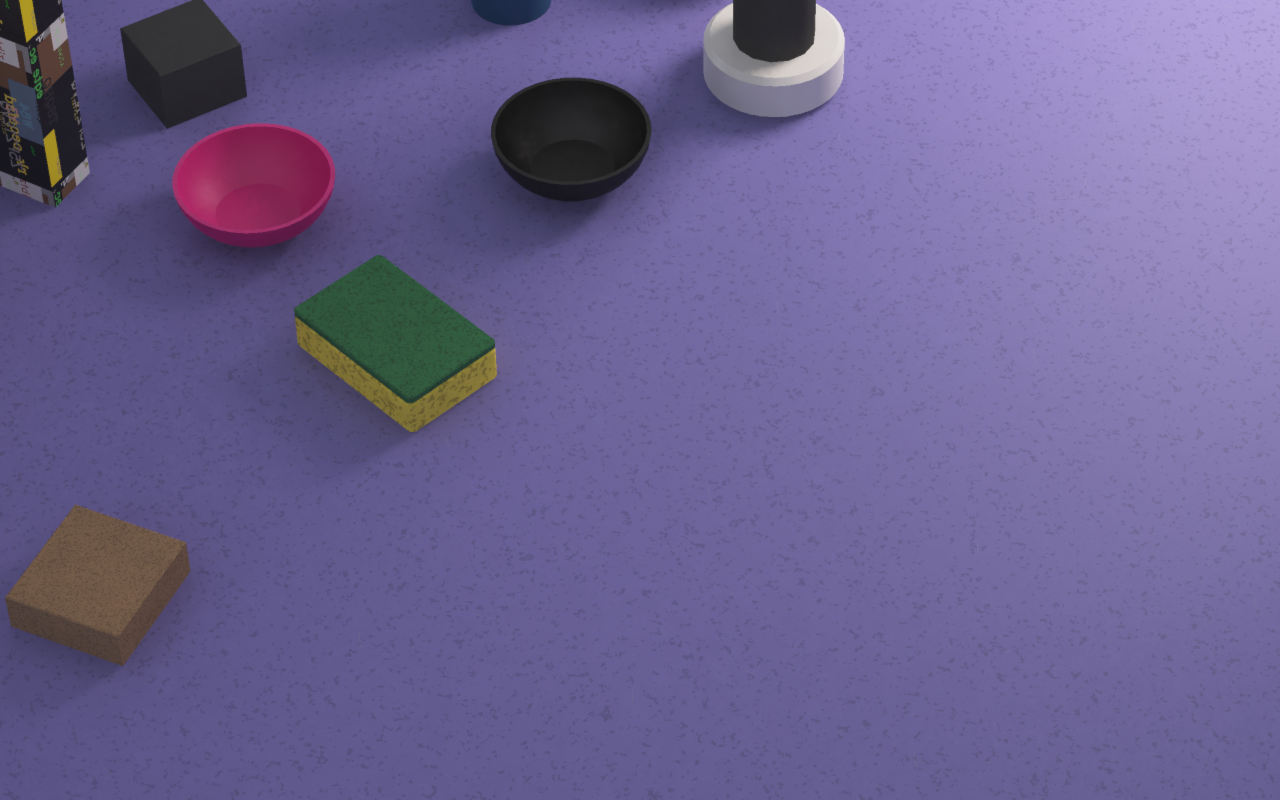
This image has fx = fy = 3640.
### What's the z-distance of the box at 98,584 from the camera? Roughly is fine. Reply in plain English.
Maybe 2.1 m.

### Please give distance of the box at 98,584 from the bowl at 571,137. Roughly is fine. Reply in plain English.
About 0.5 m apart.

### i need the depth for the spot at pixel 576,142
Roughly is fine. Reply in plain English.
Estimated at 2.4 m.

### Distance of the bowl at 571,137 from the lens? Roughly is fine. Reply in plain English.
2.4 m.

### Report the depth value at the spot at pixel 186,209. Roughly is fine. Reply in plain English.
Roughly 2.3 m from the viewpoint.

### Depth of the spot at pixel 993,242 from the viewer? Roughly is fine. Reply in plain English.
Maybe 2.3 m.

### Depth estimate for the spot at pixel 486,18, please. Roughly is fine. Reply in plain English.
It's roughly 2.5 m from the lens.

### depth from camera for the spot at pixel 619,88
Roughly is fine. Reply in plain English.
Estimated at 2.4 m.

